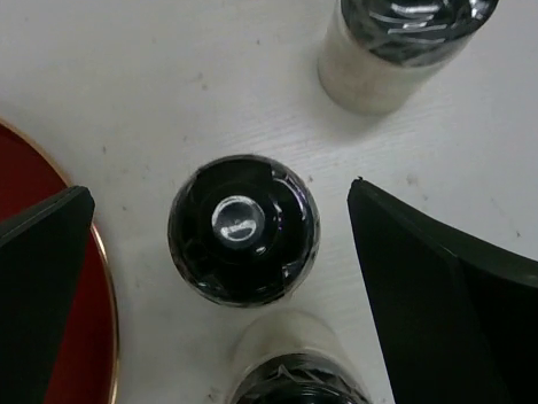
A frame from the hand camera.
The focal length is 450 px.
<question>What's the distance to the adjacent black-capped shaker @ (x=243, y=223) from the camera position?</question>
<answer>I'd estimate 15.6 cm.</answer>
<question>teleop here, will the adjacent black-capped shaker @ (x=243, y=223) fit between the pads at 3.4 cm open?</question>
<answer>no</answer>
